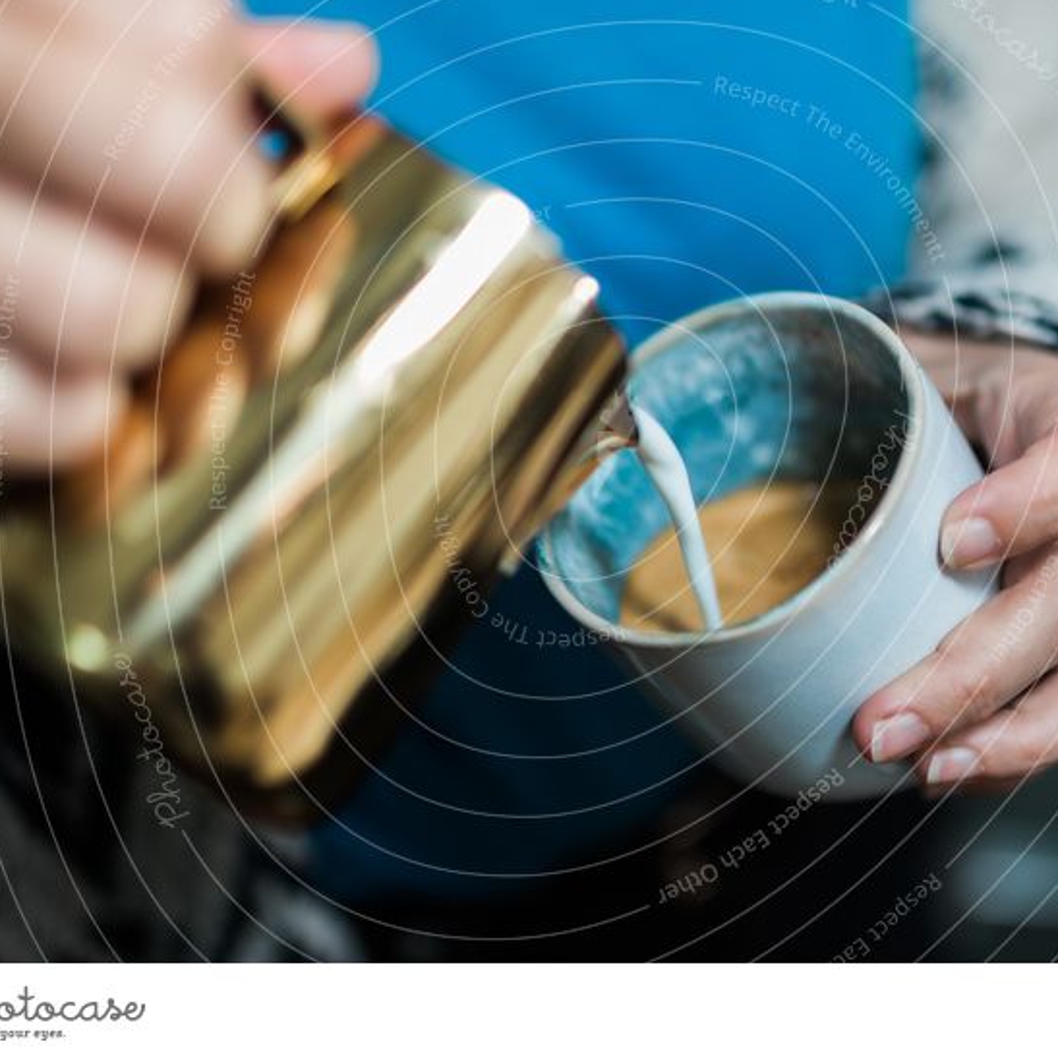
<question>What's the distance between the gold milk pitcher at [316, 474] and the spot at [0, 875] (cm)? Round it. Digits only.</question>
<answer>16</answer>
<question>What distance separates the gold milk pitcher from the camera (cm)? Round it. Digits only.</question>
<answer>28</answer>
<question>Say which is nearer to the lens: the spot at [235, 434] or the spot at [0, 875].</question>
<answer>spot at [235, 434]</answer>
